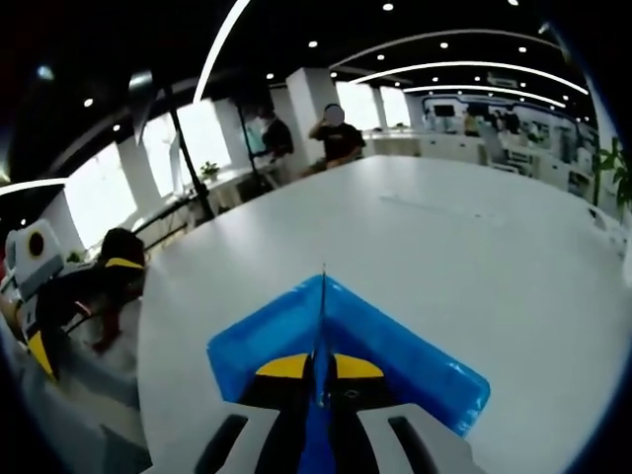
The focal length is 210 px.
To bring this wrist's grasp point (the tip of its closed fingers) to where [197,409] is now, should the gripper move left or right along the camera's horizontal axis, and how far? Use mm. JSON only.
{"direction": "left", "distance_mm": 120}

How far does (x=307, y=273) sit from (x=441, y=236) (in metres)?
0.214

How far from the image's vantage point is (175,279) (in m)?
0.357

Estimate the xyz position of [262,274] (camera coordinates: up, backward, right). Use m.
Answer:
(-0.032, -0.308, -0.085)

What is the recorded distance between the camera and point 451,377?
3.48 inches

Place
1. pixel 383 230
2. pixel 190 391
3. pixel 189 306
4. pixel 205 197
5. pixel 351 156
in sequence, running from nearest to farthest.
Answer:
pixel 190 391 → pixel 189 306 → pixel 383 230 → pixel 205 197 → pixel 351 156

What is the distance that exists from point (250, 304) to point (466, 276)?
0.894ft

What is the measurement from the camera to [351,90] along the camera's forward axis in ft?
12.475

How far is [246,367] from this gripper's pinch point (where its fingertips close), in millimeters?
81

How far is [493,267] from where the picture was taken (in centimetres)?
20.1

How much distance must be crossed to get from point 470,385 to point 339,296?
0.122 meters

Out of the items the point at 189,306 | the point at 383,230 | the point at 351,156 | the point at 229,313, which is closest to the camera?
the point at 229,313

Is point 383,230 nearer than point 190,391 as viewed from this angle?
No

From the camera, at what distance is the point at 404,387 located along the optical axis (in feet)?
0.407

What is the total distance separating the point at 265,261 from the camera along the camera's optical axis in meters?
0.338

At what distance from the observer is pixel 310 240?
364 millimetres

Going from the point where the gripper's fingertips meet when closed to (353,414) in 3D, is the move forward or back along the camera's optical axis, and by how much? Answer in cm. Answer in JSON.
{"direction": "back", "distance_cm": 7.3}

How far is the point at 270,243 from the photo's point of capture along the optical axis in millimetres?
389

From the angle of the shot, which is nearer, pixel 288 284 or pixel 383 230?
pixel 288 284

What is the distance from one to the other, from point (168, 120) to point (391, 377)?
453.2 cm

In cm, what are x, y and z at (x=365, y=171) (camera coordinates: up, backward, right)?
(31.1, -73.9, 18.0)

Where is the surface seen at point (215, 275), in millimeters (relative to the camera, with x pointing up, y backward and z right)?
(-39, -335, -181)

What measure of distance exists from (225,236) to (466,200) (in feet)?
1.890

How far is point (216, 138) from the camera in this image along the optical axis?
3.212m

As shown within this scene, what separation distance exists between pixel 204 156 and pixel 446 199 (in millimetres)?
4092

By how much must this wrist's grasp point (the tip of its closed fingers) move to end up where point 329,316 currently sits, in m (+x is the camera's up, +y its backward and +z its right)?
(0.000, -0.072, 0.007)

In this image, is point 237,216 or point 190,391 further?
point 237,216
